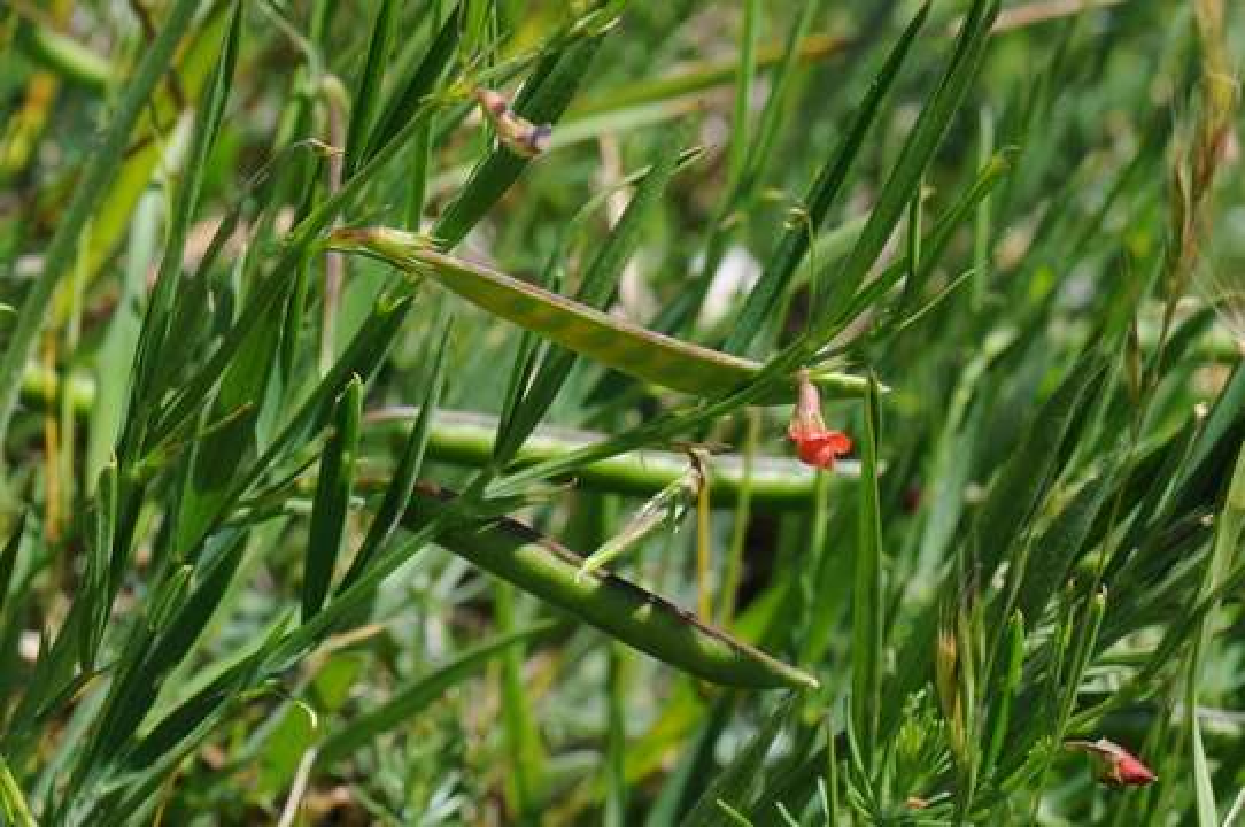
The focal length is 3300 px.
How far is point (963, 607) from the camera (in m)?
0.338
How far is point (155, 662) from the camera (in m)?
0.354
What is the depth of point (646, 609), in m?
0.348
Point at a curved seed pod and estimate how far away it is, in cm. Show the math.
Pixel: (577, 320)
Endpoints: (334, 233), (862, 393)
Size in the image = sqrt((862 - 334)^2 + (393 - 233)^2) = 552 px
Actual size: about 5.5 cm
Distance = focal length * actual size / size in the image = 3300 * 5.5 / 552 = 32.9 cm
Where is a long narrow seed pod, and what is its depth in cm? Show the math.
Pixel: (607, 600)
Endpoints: (410, 508), (809, 688)
Size in the image = sqrt((809 - 410)^2 + (688 - 508)^2) = 438 px
Actual size: about 4.6 cm
Distance = focal length * actual size / size in the image = 3300 * 4.6 / 438 = 34.7 cm
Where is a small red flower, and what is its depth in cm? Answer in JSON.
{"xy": [814, 428], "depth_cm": 32.3}
